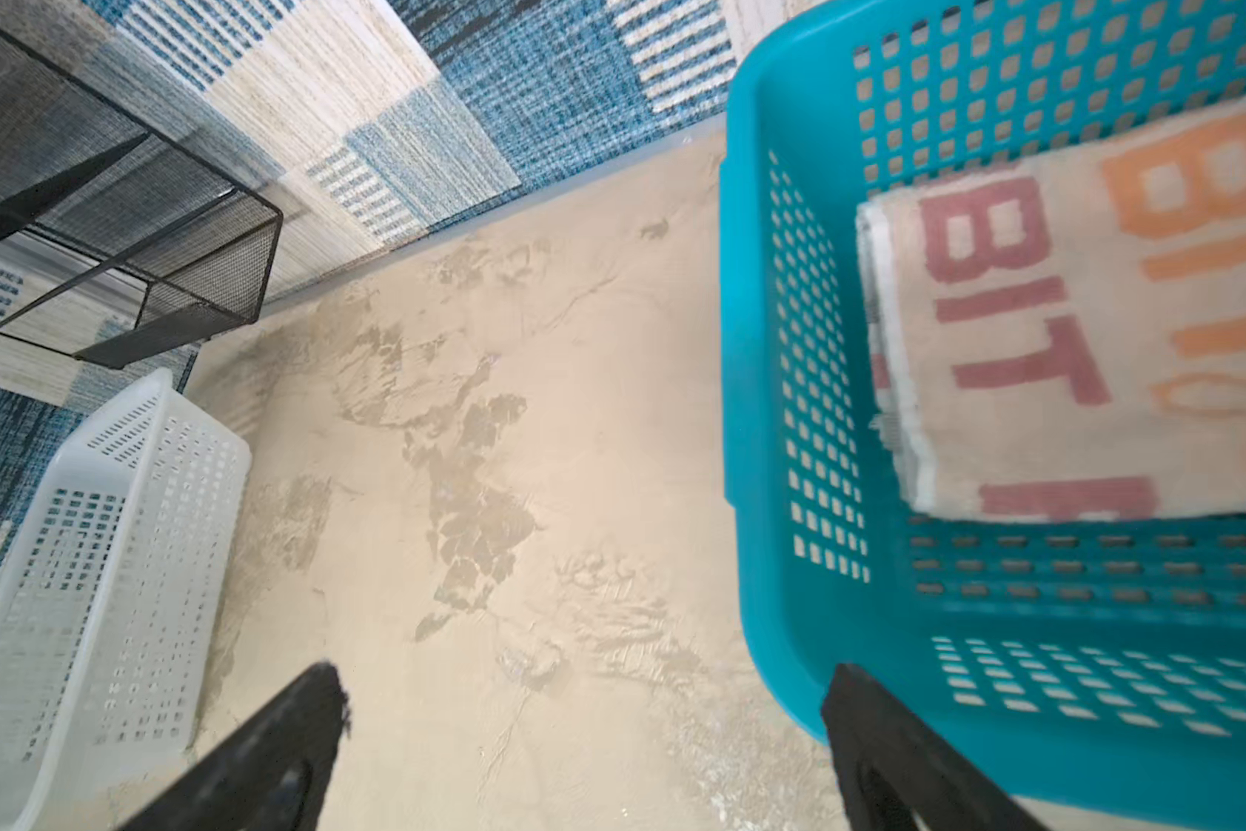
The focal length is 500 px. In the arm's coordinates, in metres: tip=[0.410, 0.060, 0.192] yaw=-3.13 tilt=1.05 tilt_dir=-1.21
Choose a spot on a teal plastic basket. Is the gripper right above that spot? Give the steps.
Teal plastic basket: pixel (750, 361)
Going straight down, the gripper lands at: (774, 697)
Gap right in the image ≈ 0.032 m (measured parallel to the ground, though from here the point appears left of the landing spot)
Gap up in the image ≈ 0.098 m
Image right, in the arm's axes = (cos(yaw), sin(yaw)) = (cos(-3.13), sin(-3.13)) = (-1.000, -0.012)
Image up, in the arm's axes = (-sin(yaw), cos(yaw)) = (0.012, -1.000)
Move = gap right × image right + gap up × image up = 0.032 × (-1.000, -0.012) + 0.098 × (0.012, -1.000) = (-0.031, -0.098) m
Goal = tip + move = (0.410, 0.060) + (-0.031, -0.098) = (0.379, -0.038) m
Distance to move = √((-0.031)² + (-0.098)²) = 0.103 m
Lined up (within 0.02 m)? 0.103 ≥ 0.02, so no
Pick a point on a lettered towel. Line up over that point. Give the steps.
Lettered towel: pixel (1082, 337)
Going straight down, the gripper lands at: (774, 697)
Gap right in the image ≈ 0.136 m
Gap up in the image ≈ 0.104 m
Image right, in the arm's axes = (cos(yaw), sin(yaw)) = (cos(-3.13), sin(-3.13)) = (-1.000, -0.012)
Image up, in the arm's axes = (-sin(yaw), cos(yaw)) = (0.012, -1.000)
Move = gap right × image right + gap up × image up = 0.136 × (-1.000, -0.012) + 0.104 × (0.012, -1.000) = (-0.135, -0.106) m
Goal = tip + move = (0.410, 0.060) + (-0.135, -0.106) = (0.275, -0.046) m
Distance to move = √((-0.135)² + (-0.106)²) = 0.172 m
Lined up before the move (within 0.02 m)? 0.172 ≥ 0.02, so no
